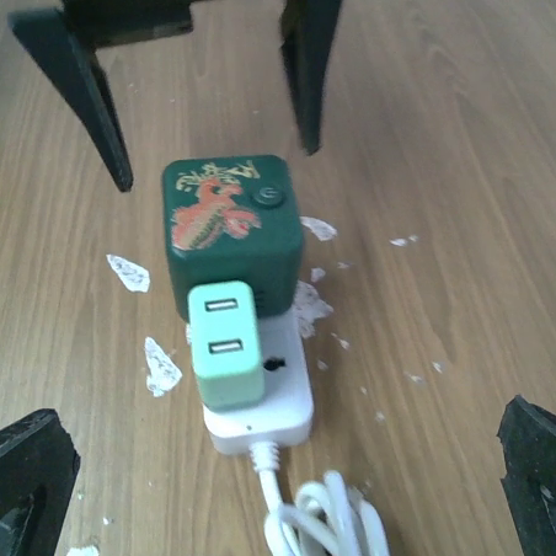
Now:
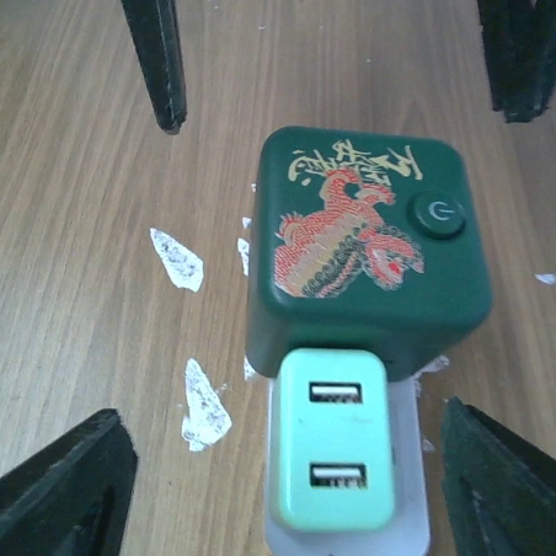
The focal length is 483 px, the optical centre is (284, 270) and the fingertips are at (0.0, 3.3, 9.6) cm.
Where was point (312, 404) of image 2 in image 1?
[207, 312]
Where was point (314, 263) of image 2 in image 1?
[194, 231]
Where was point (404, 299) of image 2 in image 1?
[249, 242]
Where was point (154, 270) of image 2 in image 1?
[113, 282]
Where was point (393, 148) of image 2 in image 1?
[240, 163]
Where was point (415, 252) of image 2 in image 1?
[255, 217]
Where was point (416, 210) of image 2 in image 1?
[254, 195]
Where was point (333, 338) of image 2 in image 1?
[216, 275]
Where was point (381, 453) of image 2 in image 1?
[250, 330]
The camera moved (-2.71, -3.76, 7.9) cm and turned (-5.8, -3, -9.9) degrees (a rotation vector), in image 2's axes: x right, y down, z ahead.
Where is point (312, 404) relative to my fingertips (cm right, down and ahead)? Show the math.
Match in image 1: (207, 312)
Lens distortion: small
Without the rotation = (207, 312) rotated by (5.8, 3, 9.9) degrees = (231, 252)
Disparity in y = 252 − 404 = -152 px
Pixels from centre = 252 − 270 = -18 px
Depth = (focal length × move down − pixels from centre × move ahead) / disparity = (483 × (-3.76) − (-18) × 7.9) / (-152) = (-1816.08 − (-142.2)) / (-152) = -1673.88 / (-152) = 11.0 cm
Right of the camera = (x − centre x) × depth / focal length = (312 − 284) × 11.0 / 483 = 0.6 cm
Down from the camera = (y − centre y) × depth / focal length = (404 − 270) × 11.0 / 483 = 3.1 cm
Offset = (right, down, depth) − fingertips = (0.6, 3.1, 11.0) − (0.0, 3.3, 9.6) = (0.6, -0.2, 1.4) cm
Between the fingers? maybe
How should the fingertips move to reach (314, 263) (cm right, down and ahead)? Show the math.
Match in image 1: (194, 231)
Lens distortion: small
Without the rotation = (194, 231) rotated by (5.8, 3, 9.9) degrees = (231, 169)
Disparity in y = 169 − 263 = -94 px
Pixels from centre = 169 − 270 = -101 px
Depth = (focal length × move down − pixels from centre × move ahead) / disparity = (483 × (-3.76) − (-101) × 7.9) / (-94) = (-1816.08 − (-797.9)) / (-94) = -1018.18 / (-94) = 10.8 cm
Right of the camera = (x − centre x) × depth / focal length = (314 − 284) × 10.8 / 483 = 0.7 cm
Down from the camera = (y − centre y) × depth / focal length = (263 − 270) × 10.8 / 483 = -0.2 cm
Offset = (right, down, depth) − fingertips = (0.7, -0.2, 10.8) − (0.0, 3.3, 9.6) = (0.7, -3.5, 1.2) cm
Between the fingers? no
